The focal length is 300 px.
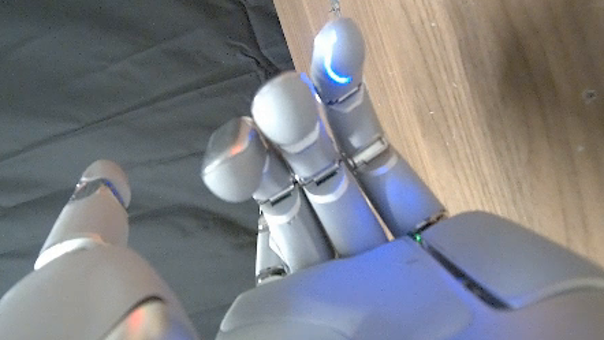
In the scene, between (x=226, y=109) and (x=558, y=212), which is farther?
(x=226, y=109)

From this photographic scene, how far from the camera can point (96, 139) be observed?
0.551m

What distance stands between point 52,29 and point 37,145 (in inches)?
7.92

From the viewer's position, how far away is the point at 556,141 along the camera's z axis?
14.1cm

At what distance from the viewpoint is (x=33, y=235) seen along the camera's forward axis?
0.546 m

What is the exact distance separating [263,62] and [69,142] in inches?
15.65

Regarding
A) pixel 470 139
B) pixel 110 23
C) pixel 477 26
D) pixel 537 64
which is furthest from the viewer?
pixel 110 23

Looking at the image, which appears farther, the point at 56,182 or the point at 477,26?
the point at 56,182

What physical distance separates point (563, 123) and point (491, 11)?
0.056 meters

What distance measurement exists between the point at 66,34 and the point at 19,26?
0.085 metres

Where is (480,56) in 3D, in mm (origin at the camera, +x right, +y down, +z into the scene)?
(89, -52, 165)

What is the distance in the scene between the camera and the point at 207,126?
57.5 cm

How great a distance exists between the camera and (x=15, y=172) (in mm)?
536

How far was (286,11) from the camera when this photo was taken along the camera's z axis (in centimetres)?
49.4

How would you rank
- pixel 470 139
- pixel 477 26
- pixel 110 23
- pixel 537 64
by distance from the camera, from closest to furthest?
pixel 537 64, pixel 477 26, pixel 470 139, pixel 110 23

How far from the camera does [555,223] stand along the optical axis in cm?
15.4

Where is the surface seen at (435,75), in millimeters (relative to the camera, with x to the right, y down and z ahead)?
(83, -54, 203)

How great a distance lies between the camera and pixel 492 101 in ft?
0.549

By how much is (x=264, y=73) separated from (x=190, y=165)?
0.713ft

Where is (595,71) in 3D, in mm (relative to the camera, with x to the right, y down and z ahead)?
(104, -32, 120)

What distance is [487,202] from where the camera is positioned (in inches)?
7.68

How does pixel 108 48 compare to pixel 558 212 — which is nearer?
pixel 558 212

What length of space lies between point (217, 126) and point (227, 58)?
4.69 inches
